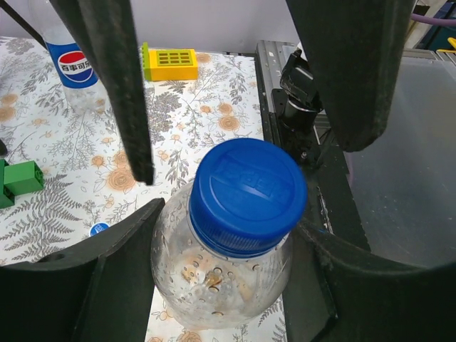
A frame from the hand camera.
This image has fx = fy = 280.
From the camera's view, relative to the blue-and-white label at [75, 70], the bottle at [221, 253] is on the right.
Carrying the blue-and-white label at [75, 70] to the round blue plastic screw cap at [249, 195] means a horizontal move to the right in the frame.
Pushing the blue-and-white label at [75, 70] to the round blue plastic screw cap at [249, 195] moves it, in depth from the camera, closer
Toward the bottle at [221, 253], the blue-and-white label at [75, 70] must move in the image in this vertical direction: down.
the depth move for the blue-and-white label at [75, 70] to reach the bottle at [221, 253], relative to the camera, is closer
